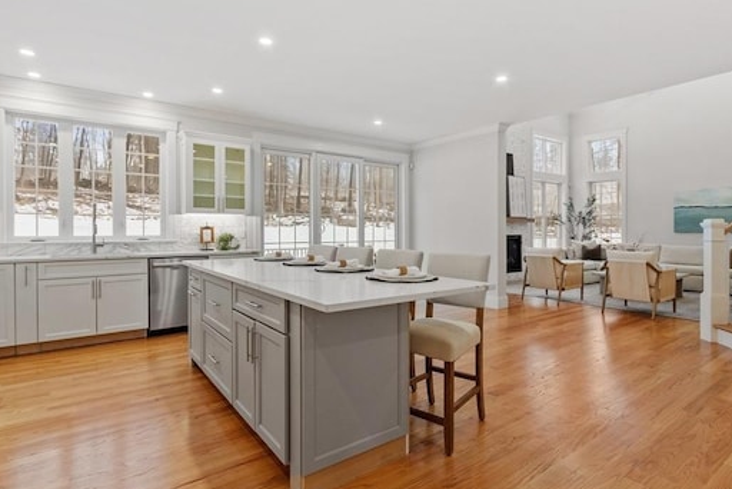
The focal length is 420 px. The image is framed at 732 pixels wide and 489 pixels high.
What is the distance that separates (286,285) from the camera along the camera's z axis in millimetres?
2064

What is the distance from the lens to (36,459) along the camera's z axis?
2.17 meters

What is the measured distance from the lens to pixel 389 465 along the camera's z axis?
2.05 meters

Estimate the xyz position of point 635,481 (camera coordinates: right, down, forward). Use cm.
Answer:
(122, 107, 189)

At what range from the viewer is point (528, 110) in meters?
5.36

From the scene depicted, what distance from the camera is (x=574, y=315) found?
18.1 ft

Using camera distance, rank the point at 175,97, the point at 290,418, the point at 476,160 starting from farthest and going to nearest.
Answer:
the point at 476,160, the point at 175,97, the point at 290,418

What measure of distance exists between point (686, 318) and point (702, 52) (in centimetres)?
334

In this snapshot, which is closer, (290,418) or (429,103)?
(290,418)

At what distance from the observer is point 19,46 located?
3.49 metres

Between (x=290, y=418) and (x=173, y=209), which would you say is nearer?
(x=290, y=418)

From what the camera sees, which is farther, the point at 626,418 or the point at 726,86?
the point at 726,86

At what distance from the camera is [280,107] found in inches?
208

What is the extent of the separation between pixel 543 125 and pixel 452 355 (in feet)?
29.9

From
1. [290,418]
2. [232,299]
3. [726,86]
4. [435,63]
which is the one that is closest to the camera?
[290,418]

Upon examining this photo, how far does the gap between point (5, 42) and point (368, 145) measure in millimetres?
4637

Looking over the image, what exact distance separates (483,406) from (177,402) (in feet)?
6.53

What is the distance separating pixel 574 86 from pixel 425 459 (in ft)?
13.3

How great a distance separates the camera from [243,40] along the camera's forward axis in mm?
3377

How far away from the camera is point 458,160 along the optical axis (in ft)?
21.9

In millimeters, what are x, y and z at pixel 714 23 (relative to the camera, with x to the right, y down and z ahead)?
(2565, -1629, 2963)

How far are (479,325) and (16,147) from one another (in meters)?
4.90

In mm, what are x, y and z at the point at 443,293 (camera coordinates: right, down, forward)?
(374, 232, 1991)
